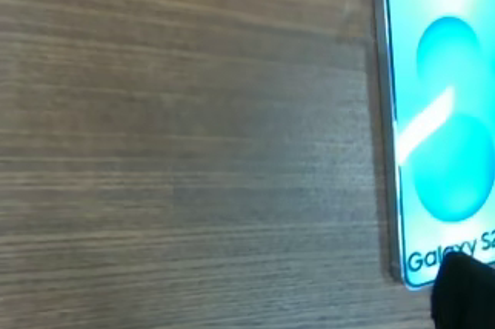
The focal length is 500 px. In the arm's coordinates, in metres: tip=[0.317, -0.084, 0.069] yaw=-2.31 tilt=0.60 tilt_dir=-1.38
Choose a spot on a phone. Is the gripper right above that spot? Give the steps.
Phone: at (437, 8)
Going straight down, the gripper lands at: (105, 198)
Error right in the image ~ 0.146 m
Error up in the image ~ 0.077 m
Image right, in the arm's axes = (cos(yaw), sin(yaw)) = (cos(-2.31), sin(-2.31)) = (-0.674, -0.739)
Image up, in the arm's axes = (-sin(yaw), cos(yaw)) = (0.739, -0.674)
Move = error right * image right + error up * image up = 0.146 * (-0.674, -0.739) + 0.077 * (0.739, -0.674) = (-0.042, -0.160) m
New position = tip + move = (0.317, -0.084) + (-0.042, -0.160) = (0.275, -0.244) m
Distance to move = sqrt((-0.042)**2 + (-0.160)**2) = 0.165 m
Lined up (within 0.02 m)? 0.165 >= 0.02, so no
